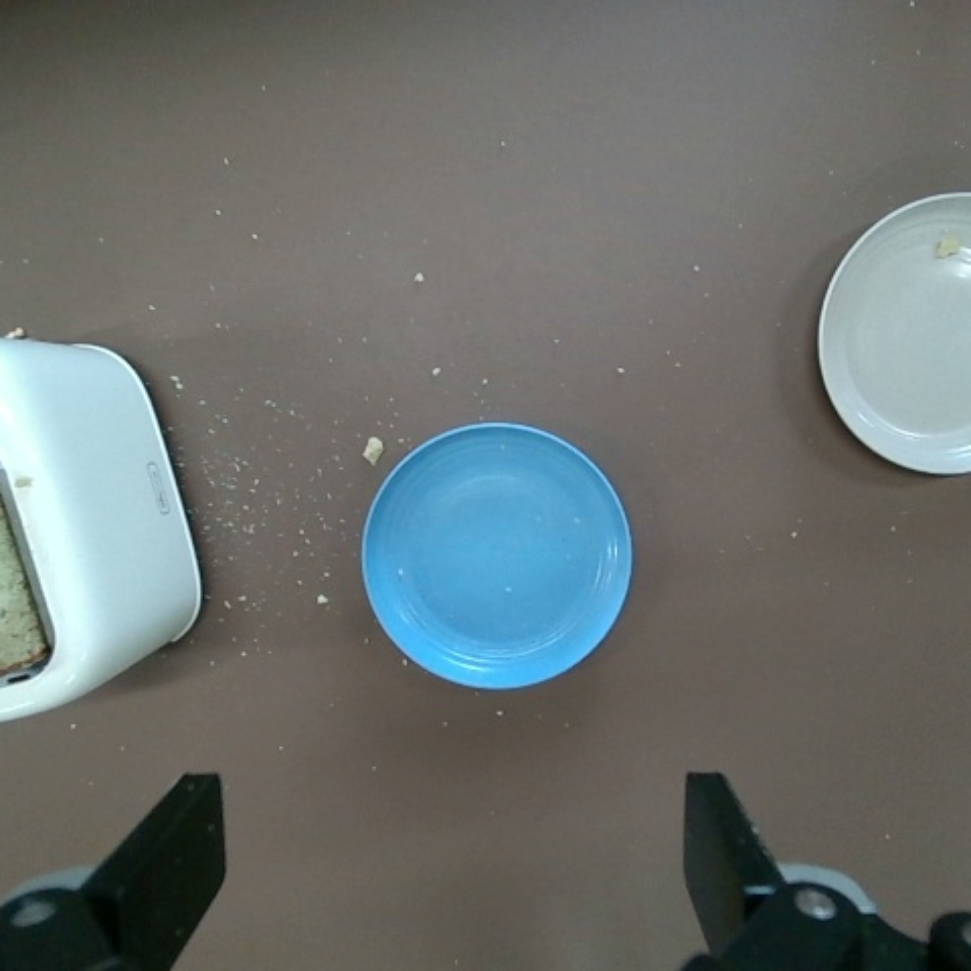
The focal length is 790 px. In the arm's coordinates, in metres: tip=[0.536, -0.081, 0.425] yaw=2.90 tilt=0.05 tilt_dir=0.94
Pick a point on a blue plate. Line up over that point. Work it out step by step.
Blue plate: pixel (496, 535)
Where the gripper would land: (505, 499)
Gap right in the image ~ -0.007 m
Gap up in the image ~ -0.027 m
Image right, in the arm's axes = (cos(yaw), sin(yaw)) = (cos(2.90), sin(2.90)) = (-0.971, 0.239)
Image up, in the arm's axes = (-sin(yaw), cos(yaw)) = (-0.239, -0.971)
Move = gap right * image right + gap up * image up = -0.007 * (-0.971, 0.239) + (-0.027) * (-0.239, -0.971) = (0.013, 0.025) m
New position = tip + move = (0.536, -0.081) + (0.013, 0.025) = (0.549, -0.056) m
Distance to move = sqrt(0.013**2 + 0.025**2) = 0.028 m
Lined up to begin with (within 0.02 m)? 0.028 >= 0.02, so no
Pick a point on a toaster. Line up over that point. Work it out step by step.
Toaster: pixel (61, 419)
Where the gripper would land: (505, 499)
Gap right in the image ~ -0.256 m
Gap up in the image ~ 0.069 m
Image right, in the arm's axes = (cos(yaw), sin(yaw)) = (cos(2.90), sin(2.90)) = (-0.971, 0.239)
Image up, in the arm's axes = (-sin(yaw), cos(yaw)) = (-0.239, -0.971)
Move = gap right * image right + gap up * image up = -0.256 * (-0.971, 0.239) + 0.069 * (-0.239, -0.971) = (0.232, -0.128) m
New position = tip + move = (0.536, -0.081) + (0.232, -0.128) = (0.768, -0.209) m
Distance to move = sqrt(0.232**2 + (-0.128)**2) = 0.265 m
Lined up to begin with (within 0.02 m)? 0.265 >= 0.02, so no
